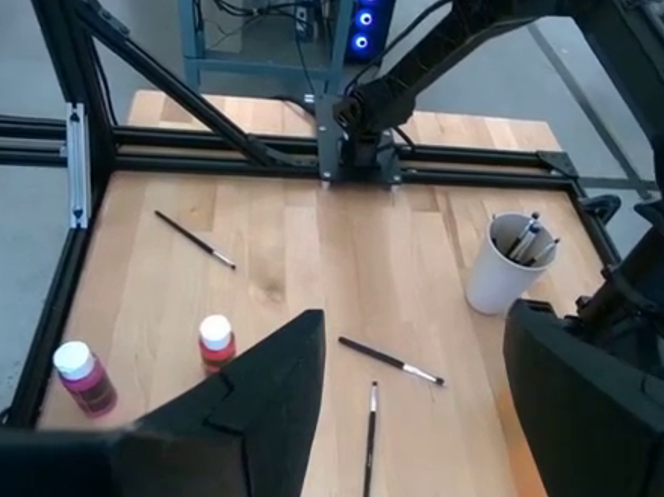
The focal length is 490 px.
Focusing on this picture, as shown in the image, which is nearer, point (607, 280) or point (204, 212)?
point (607, 280)

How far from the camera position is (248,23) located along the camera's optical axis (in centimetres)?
213.7

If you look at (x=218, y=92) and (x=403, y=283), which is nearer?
(x=403, y=283)

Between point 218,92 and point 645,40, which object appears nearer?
point 645,40

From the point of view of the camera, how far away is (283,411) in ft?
0.244

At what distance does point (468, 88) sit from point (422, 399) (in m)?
2.312

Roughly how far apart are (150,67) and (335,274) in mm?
332

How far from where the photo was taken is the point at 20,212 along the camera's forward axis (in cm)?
168.3

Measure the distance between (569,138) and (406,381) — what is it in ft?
7.371

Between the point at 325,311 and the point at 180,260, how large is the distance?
19.2cm

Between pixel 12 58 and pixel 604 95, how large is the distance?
2.950m

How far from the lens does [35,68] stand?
7.071 feet

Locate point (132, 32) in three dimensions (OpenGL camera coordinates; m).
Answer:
(-0.911, 0.995, -2.328)

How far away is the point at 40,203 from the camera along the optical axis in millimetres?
1716

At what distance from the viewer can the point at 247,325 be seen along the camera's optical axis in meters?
0.581

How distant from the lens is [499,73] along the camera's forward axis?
267.7cm

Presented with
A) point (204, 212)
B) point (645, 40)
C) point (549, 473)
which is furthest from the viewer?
point (204, 212)

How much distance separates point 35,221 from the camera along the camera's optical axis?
1.669m

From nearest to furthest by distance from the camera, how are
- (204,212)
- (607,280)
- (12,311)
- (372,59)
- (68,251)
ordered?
(607,280)
(68,251)
(204,212)
(12,311)
(372,59)

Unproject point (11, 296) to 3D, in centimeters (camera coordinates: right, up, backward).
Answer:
(-92.0, -14.0, -149.0)

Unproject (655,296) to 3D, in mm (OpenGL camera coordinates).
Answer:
(263, -39, -375)

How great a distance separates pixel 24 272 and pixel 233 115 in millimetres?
1089

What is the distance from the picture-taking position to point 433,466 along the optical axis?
1.648ft
